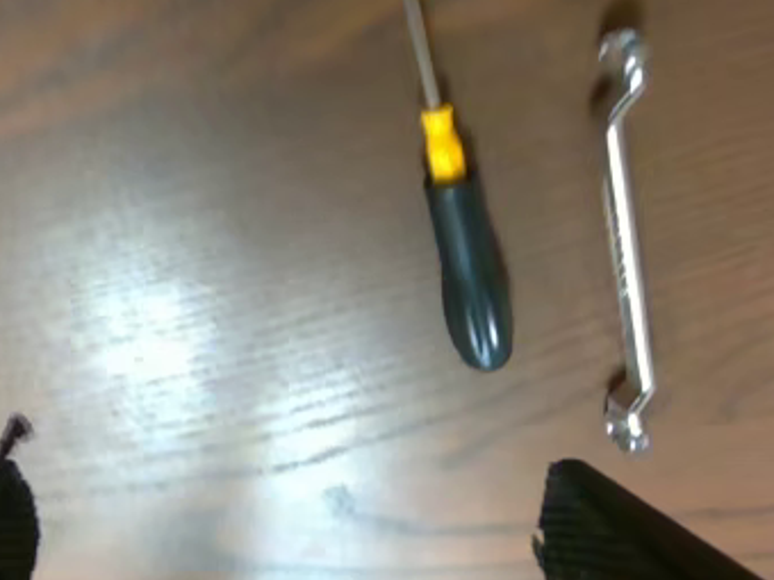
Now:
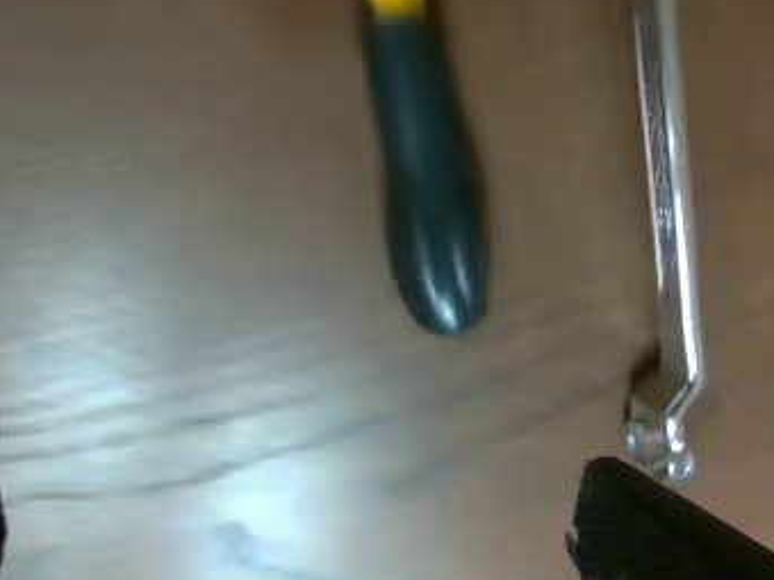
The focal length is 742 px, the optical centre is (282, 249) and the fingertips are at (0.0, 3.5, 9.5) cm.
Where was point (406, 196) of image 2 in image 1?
[458, 291]
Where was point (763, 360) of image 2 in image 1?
[697, 372]
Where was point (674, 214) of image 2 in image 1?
[631, 292]
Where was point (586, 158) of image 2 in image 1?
[573, 254]
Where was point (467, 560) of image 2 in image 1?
[500, 505]
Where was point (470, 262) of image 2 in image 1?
[499, 328]
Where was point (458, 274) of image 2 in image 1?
[492, 334]
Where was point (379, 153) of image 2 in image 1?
[438, 256]
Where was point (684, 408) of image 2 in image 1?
[641, 407]
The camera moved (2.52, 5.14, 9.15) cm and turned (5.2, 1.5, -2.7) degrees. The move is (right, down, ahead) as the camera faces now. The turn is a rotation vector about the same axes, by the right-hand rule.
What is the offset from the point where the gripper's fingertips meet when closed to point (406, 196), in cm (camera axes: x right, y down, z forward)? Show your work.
In image 1: (458, 291)
Lens distortion: small
With the camera's turn undone = (458, 291) rotated by (-5.2, -1.5, 2.7) degrees = (435, 366)
Parallax in y = 366 - 196 = 170 px
Pixels from centre = 366 - 249 = 117 px
Depth = (focal length * move down - pixels from centre * move ahead) / parallax = (742 * 5.14 - 117 * 9.15) / 170 = (3813.88 - 1070.55) / 170 = 2743.33 / 170 = 16.1 cm
Right of the camera = (x - centre x) * depth / focal length = (406 - 282) * 16.1 / 742 = 2.7 cm
Down from the camera = (y - centre y) * depth / focal length = (196 - 249) * 16.1 / 742 = -1.2 cm
Offset = (right, down, depth) - fingertips = (2.7, -1.2, 16.1) - (0.0, 3.5, 9.5) = (2.7, -4.7, 6.6) cm
Between the fingers? no
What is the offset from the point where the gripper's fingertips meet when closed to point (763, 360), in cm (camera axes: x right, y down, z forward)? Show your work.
In image 1: (697, 372)
Lens distortion: small
With the camera's turn undone = (697, 372) rotated by (-5.2, -1.5, 2.7) degrees = (672, 459)
Parallax in y = 459 - 360 = 99 px
Pixels from centre = 459 - 249 = 210 px
Depth = (focal length * move down - pixels from centre * move ahead) / parallax = (742 * 5.14 - 210 * 9.15) / 99 = (3813.88 - 1921.5) / 99 = 1892.38 / 99 = 19.1 cm
Right of the camera = (x - centre x) * depth / focal length = (763 - 282) * 19.1 / 742 = 12.4 cm
Down from the camera = (y - centre y) * depth / focal length = (360 - 249) * 19.1 / 742 = 2.9 cm
Offset = (right, down, depth) - fingertips = (12.4, 2.9, 19.1) - (0.0, 3.5, 9.5) = (12.4, -0.6, 9.6) cm
Between the fingers? no
